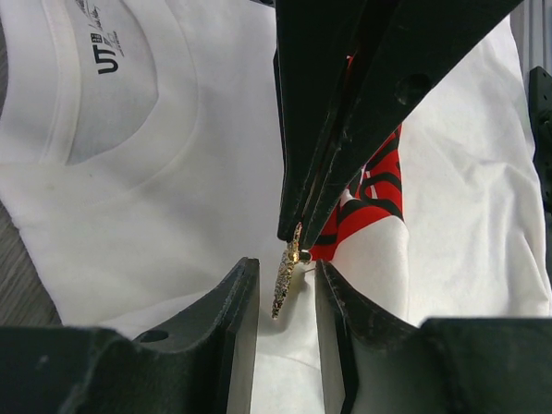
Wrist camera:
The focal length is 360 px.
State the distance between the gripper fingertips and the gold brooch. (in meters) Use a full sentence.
From the end effector fingertips to the gold brooch it is 0.007 m.
